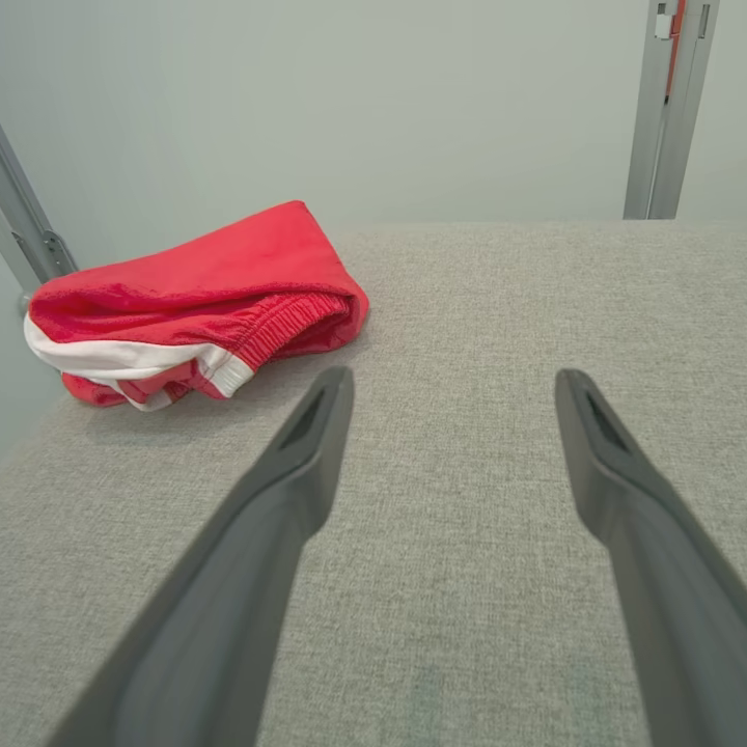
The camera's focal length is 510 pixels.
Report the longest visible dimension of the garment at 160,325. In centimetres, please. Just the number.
14.2
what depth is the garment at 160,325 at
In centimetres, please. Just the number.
22.6
